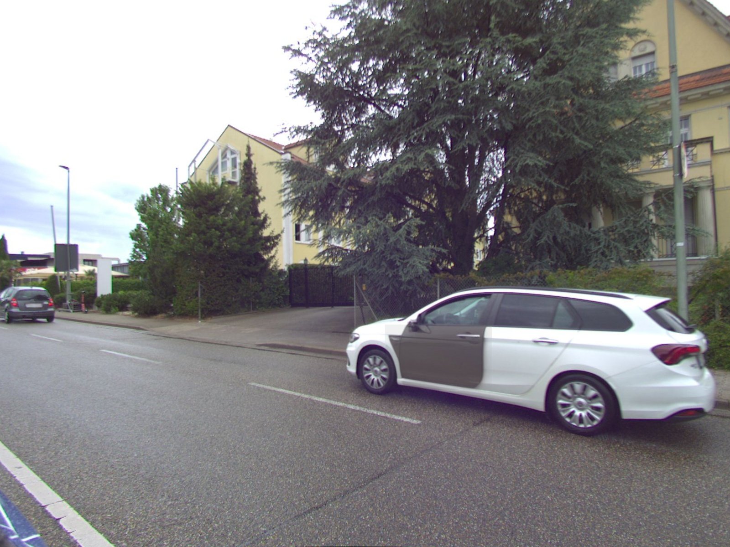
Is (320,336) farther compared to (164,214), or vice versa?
(164,214)

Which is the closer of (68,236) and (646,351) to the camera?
(646,351)

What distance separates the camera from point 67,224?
28.0 meters

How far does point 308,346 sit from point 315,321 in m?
5.69

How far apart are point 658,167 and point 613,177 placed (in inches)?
382

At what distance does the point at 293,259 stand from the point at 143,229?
69.0 feet

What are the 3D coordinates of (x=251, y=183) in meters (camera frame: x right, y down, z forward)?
(-5.64, -4.38, 22.48)

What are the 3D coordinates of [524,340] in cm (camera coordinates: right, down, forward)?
(172, 71, 496)

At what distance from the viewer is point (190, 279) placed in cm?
1855

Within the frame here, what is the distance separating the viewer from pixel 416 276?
37.4ft

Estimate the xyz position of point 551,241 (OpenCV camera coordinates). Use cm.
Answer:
(526, -87, 1298)

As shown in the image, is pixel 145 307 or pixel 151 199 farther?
pixel 151 199

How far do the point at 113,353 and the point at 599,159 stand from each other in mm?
12216

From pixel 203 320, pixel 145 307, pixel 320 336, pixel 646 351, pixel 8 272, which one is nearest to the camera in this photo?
pixel 646 351

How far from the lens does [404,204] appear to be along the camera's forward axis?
1538 centimetres

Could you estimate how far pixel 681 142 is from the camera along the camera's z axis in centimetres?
783

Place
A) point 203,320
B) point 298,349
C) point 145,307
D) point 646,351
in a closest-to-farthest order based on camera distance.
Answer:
point 646,351
point 298,349
point 203,320
point 145,307

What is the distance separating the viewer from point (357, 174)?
12.3m

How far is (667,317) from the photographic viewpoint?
14.4 feet

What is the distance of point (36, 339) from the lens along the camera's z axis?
1352cm

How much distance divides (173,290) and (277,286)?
4646mm

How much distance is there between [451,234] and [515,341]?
12043 mm

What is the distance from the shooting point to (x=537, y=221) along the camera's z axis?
14560 mm
